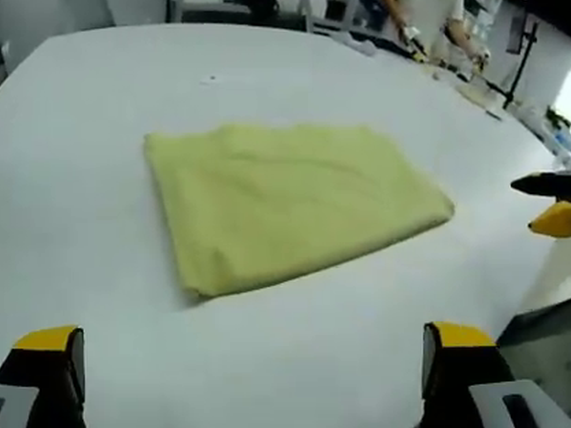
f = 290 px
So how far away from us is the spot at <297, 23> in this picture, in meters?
around 2.002 meters
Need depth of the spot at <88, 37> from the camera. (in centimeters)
around 62.9 centimeters
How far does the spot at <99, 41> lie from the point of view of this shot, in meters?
around 0.603 meters
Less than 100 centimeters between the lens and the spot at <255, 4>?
no
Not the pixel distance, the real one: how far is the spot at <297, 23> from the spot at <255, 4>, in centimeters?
around 38.3 centimeters
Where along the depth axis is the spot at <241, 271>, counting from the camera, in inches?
around 9.4 inches
